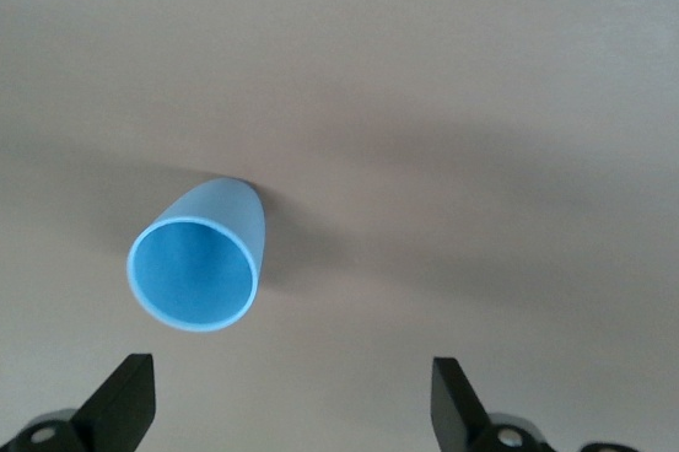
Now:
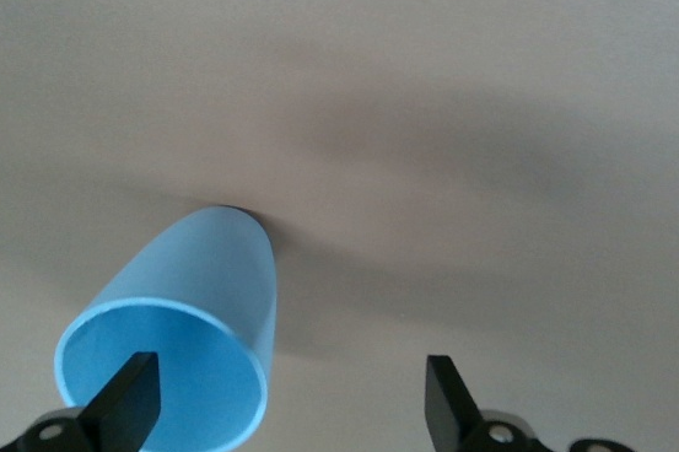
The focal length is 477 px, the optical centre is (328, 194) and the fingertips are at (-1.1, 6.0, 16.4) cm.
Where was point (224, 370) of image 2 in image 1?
[232, 271]
